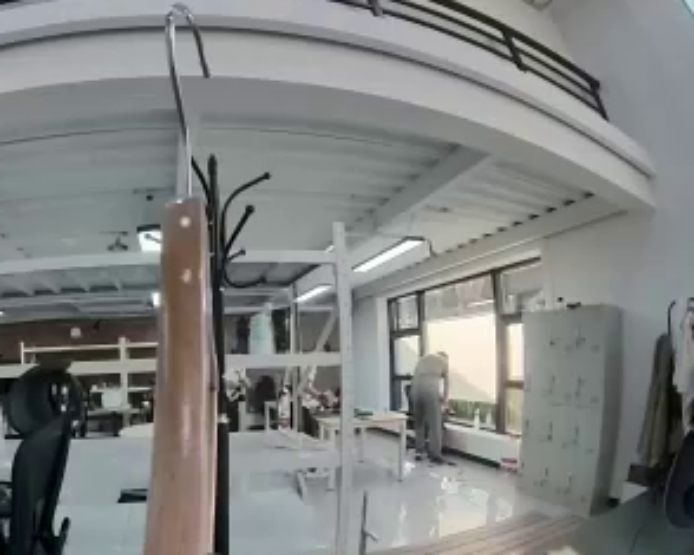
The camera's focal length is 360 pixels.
- Work out which of the surface at [508, 209] and the surface at [350, 431] is closer to the camera. Tell me briefly.
- the surface at [350, 431]
- So how far away from us is the surface at [437, 527] in this picture? Answer in a sentence.
- It's 2.61 m away.
- Does the surface at [367, 173] fall at a range of less than 1.4 m from the camera?
- no
- For this image, determine the depth of the surface at [334, 164]. Tell me briefly.
- Roughly 2.86 m.
